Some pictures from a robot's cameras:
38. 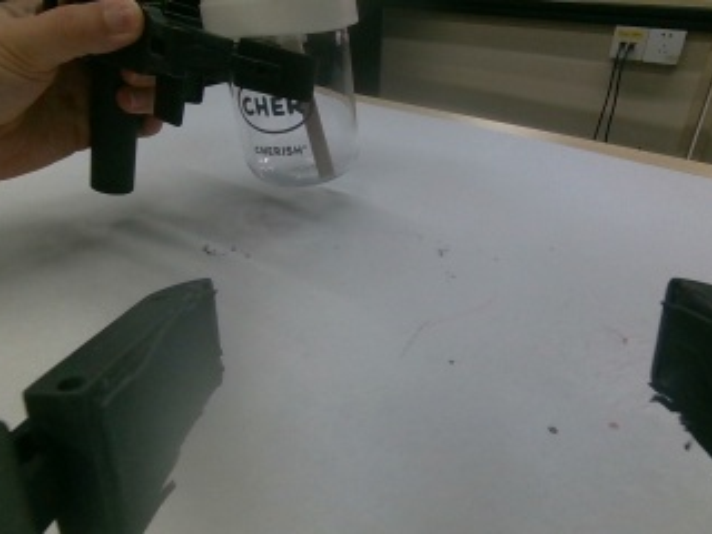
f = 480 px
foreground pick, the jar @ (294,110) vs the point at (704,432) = The point at (704,432)
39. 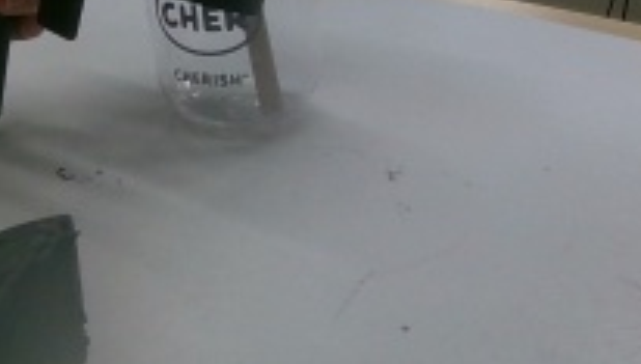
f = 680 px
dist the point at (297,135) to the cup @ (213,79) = 1.9 inches
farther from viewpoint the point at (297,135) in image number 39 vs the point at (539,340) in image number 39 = The point at (297,135) in image number 39
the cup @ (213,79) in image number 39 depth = 10.6 inches
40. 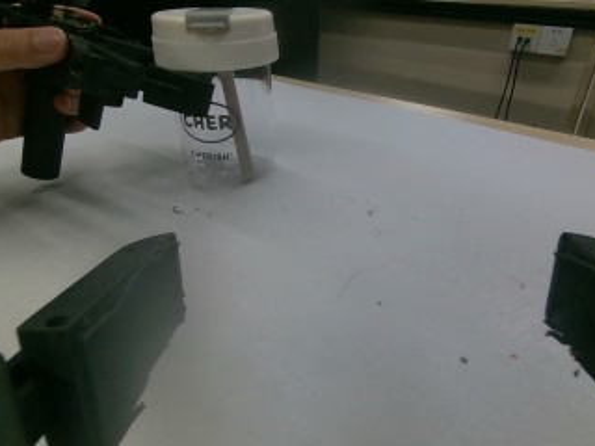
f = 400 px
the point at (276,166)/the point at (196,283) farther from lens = The point at (276,166)
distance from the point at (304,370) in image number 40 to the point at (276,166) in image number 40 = 7.9 inches
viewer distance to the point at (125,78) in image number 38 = 10.3 inches
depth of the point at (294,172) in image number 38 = 11.0 inches
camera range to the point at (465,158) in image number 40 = 13.5 inches
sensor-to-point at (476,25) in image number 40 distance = 51.8 inches
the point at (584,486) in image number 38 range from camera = 5.7 inches
